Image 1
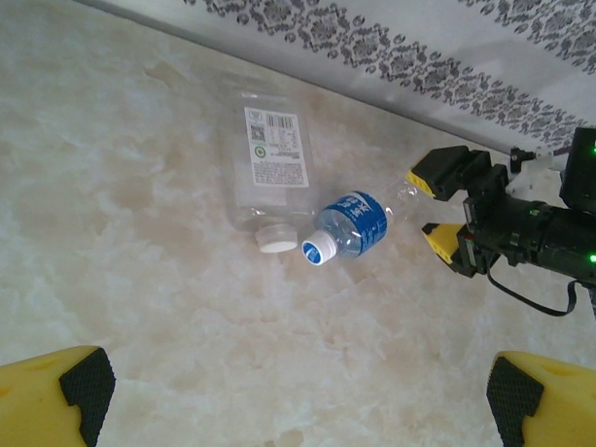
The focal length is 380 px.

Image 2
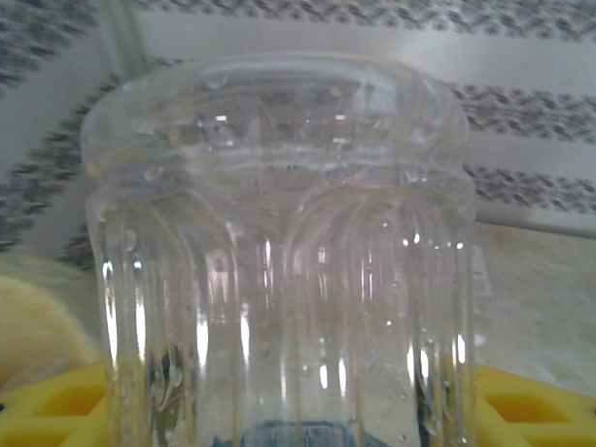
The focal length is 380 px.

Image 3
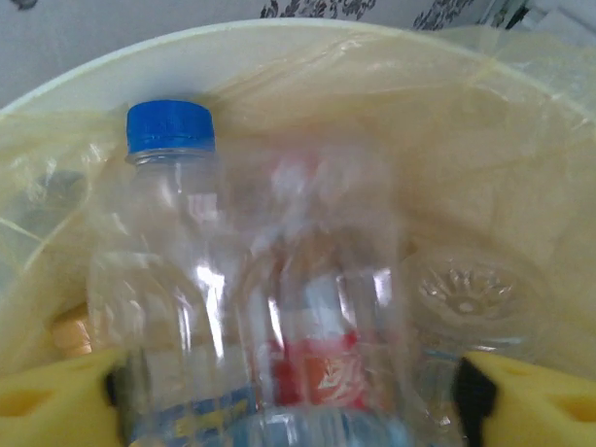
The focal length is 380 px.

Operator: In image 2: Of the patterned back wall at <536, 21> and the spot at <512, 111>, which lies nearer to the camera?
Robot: The patterned back wall at <536, 21> and the spot at <512, 111> differ in depth, and the closer of them is the patterned back wall at <536, 21>.
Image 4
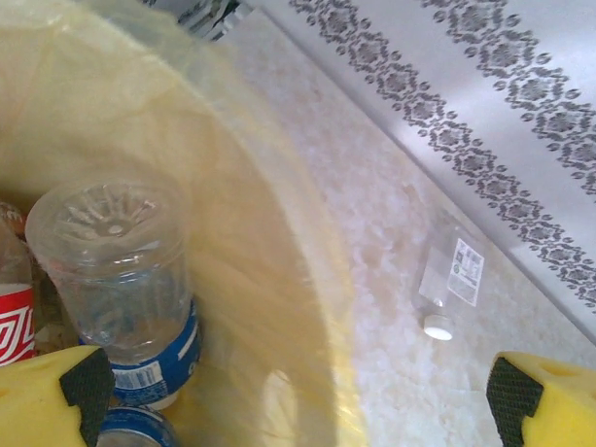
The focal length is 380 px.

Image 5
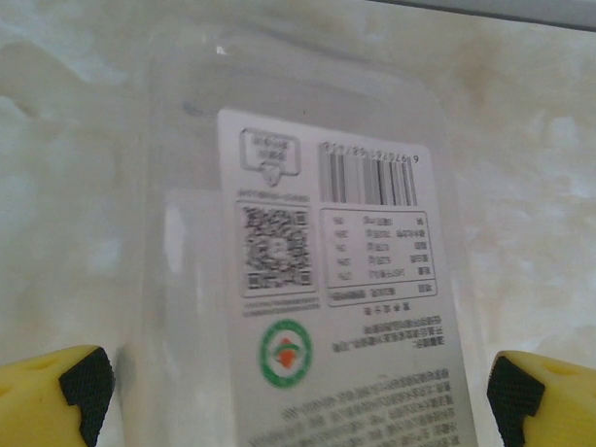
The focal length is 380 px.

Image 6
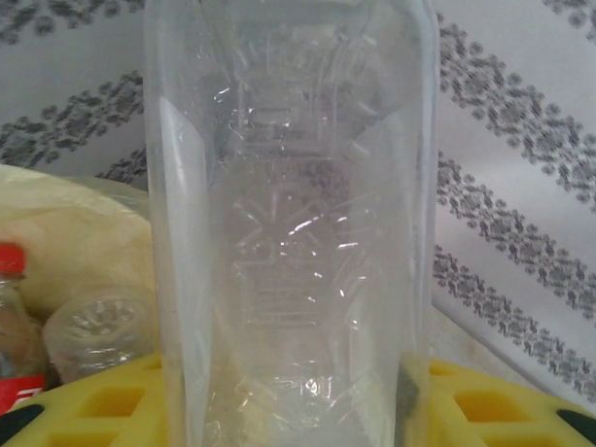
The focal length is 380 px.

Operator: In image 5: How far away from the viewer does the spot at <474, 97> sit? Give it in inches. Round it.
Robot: Judging by eye, the spot at <474, 97> is 7 inches from the camera.
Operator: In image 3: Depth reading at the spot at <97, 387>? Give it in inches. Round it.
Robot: The estimated depth of the spot at <97, 387> from the camera is 3 inches.
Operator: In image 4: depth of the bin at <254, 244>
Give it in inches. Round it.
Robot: The bin at <254, 244> has a depth from the camera of 6 inches.
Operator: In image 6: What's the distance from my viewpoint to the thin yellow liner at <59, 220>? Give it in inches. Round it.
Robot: The thin yellow liner at <59, 220> is at a depth of 9 inches.
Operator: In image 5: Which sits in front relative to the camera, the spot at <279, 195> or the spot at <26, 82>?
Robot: Looking at the spot at <279, 195> and the spot at <26, 82>, the camera sits closer to the spot at <279, 195>.
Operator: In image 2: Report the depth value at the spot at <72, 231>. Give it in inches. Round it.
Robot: The spot at <72, 231> is at a depth of 20 inches.
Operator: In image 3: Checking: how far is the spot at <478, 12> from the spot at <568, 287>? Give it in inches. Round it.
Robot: From the spot at <478, 12> to the spot at <568, 287> it is 19 inches.
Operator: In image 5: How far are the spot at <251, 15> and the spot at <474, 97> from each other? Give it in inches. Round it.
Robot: The spot at <251, 15> and the spot at <474, 97> are 4 inches apart.
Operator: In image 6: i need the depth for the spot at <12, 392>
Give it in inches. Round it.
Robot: The spot at <12, 392> has a depth from the camera of 8 inches.
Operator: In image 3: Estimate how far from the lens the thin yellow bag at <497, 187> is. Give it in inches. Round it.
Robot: The thin yellow bag at <497, 187> has a depth from the camera of 6 inches.
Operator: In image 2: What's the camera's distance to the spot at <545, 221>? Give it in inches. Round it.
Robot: Along the camera's viewing axis, the spot at <545, 221> is 26 inches out.
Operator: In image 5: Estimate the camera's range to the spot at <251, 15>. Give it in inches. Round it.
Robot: The estimated depth of the spot at <251, 15> from the camera is 6 inches.
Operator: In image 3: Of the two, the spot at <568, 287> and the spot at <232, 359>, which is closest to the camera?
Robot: Looking at the spot at <568, 287> and the spot at <232, 359>, the camera sits closer to the spot at <232, 359>.
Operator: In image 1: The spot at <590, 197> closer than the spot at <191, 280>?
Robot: yep
